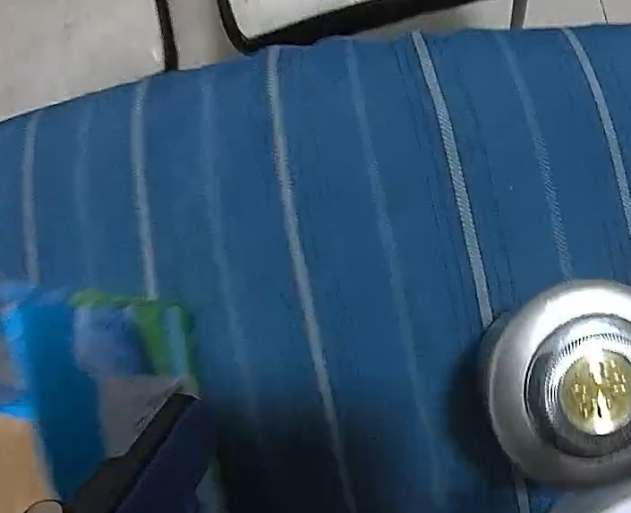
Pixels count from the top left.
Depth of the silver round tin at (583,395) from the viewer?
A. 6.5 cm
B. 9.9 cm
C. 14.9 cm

C

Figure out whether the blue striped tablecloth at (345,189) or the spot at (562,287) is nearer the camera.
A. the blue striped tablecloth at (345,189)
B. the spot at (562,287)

B

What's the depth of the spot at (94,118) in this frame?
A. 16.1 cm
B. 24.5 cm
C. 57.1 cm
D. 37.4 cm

B

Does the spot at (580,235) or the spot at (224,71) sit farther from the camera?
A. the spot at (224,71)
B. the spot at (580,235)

A

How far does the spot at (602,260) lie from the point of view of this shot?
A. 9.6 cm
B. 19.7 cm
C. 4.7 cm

B

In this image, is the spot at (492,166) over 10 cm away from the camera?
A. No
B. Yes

B

